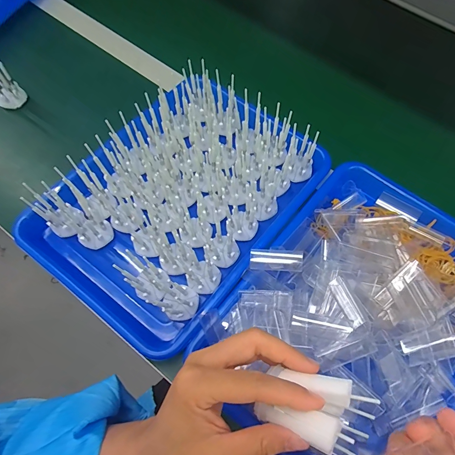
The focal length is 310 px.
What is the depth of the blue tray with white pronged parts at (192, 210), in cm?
36.9
